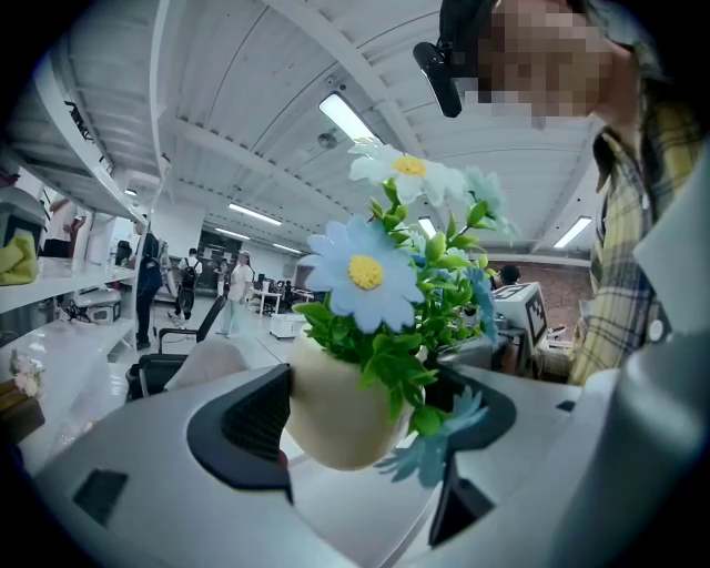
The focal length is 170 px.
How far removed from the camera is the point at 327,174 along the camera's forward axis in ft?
9.479

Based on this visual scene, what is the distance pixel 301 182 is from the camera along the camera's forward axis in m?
3.317

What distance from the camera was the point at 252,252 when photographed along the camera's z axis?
15.971ft

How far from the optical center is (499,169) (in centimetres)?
156.5

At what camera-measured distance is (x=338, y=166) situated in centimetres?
261.1

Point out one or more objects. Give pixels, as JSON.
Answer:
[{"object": "cream pot", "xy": [332, 427]}]
